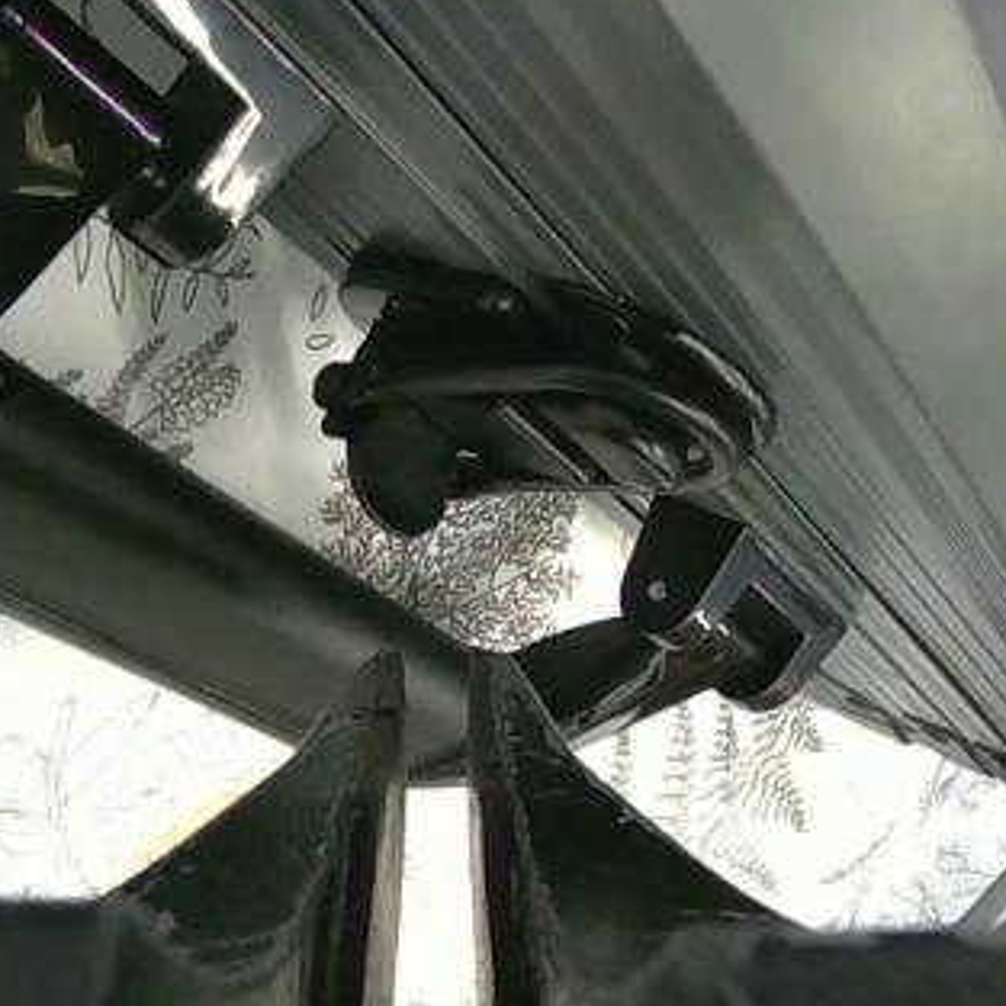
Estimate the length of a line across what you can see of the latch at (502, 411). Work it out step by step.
Real size: about 5.0 cm
Opposite edges: (324, 378), (750, 458)
Size in pixels = sqrt((750 - 324)^2 + (458 - 378)^2) = 433 px
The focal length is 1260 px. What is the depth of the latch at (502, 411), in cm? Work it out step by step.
Distance from the camera = focal length * real size / size in pixels = 1260 * 5.0 / 433 = 14.5 cm
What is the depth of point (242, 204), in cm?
10.9
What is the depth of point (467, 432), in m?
0.145
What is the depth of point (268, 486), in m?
0.178
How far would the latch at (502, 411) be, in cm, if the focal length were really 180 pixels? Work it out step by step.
Distance from the camera = focal length * real size / size in pixels = 180 * 5.0 / 433 = 2.1 cm
